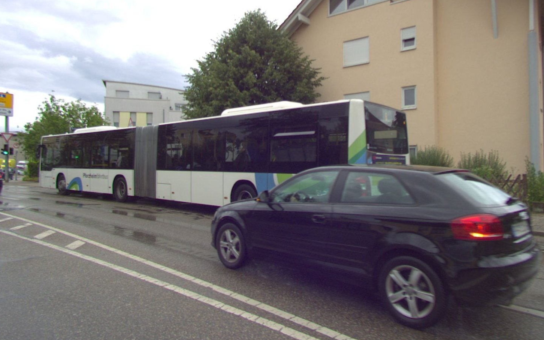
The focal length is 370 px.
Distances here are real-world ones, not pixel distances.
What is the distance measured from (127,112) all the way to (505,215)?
1931 inches

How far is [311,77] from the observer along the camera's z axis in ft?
61.4

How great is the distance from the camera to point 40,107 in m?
29.5

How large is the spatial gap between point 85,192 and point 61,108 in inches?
720

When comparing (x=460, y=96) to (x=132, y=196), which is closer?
(x=132, y=196)

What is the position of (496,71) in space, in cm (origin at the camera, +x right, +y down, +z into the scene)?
(961, -410, 1592)

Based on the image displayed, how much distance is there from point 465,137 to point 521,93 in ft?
8.81

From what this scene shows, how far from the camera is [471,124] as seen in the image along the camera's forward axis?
16.6m

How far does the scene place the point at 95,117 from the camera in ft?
103

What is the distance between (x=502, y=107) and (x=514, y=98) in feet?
1.84

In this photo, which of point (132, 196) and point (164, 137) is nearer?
point (164, 137)

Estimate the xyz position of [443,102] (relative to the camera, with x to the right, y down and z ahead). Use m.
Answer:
(7.94, -3.04, 17.24)

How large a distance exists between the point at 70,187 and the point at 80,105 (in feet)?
60.6

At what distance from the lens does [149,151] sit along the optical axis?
12813mm

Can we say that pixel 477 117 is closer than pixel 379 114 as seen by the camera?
No

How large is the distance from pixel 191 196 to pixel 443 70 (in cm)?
1310

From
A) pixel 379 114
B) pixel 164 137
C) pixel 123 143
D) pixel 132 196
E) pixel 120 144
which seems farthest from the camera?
pixel 120 144

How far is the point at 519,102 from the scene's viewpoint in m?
15.5

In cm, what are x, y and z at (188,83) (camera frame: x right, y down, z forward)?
(-421, -428, 1872)

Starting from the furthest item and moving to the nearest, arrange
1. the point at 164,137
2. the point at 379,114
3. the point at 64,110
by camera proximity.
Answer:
the point at 64,110 > the point at 164,137 > the point at 379,114

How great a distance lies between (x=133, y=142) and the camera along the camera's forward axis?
17187 mm

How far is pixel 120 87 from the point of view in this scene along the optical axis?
163 feet

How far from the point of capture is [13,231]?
26.4 feet
